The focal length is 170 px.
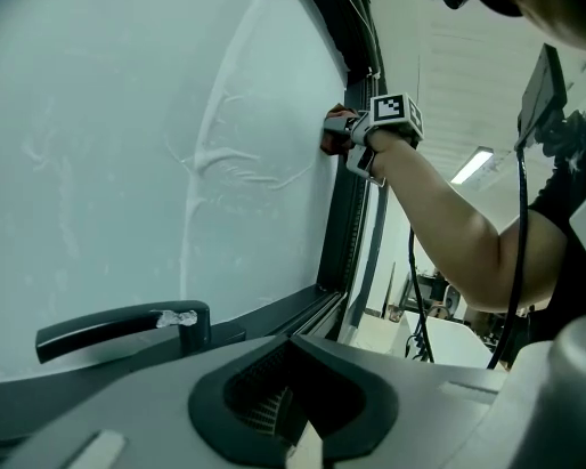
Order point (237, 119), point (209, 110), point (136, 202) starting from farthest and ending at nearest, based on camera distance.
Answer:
1. point (237, 119)
2. point (209, 110)
3. point (136, 202)

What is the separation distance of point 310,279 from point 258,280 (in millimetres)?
221

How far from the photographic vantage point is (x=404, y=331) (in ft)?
4.365

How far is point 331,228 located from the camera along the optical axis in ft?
1.600

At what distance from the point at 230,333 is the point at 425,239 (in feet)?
0.957

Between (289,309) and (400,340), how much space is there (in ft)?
5.626

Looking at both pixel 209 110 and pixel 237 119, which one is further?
pixel 237 119

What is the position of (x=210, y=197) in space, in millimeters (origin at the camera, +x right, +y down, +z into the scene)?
(-85, -39, 169)

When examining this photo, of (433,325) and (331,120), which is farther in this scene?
(433,325)

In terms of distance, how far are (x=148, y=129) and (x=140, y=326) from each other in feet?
0.485

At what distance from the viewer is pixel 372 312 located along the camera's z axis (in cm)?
269.0

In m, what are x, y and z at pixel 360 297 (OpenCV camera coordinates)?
(0.863, 0.779, 2.000)

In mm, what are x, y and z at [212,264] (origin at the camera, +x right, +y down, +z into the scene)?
(-91, 32, 181)

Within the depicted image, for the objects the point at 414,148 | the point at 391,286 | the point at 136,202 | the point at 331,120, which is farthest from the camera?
the point at 391,286

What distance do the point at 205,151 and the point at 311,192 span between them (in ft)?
0.837

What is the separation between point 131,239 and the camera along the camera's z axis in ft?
0.349

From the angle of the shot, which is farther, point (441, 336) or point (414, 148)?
point (441, 336)

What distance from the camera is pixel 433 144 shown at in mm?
2222

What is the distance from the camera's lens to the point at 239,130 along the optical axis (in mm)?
187

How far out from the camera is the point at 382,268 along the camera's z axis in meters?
2.780

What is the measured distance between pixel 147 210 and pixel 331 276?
451mm

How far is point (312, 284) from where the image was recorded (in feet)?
1.551

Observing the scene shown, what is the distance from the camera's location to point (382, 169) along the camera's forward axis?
0.280 meters
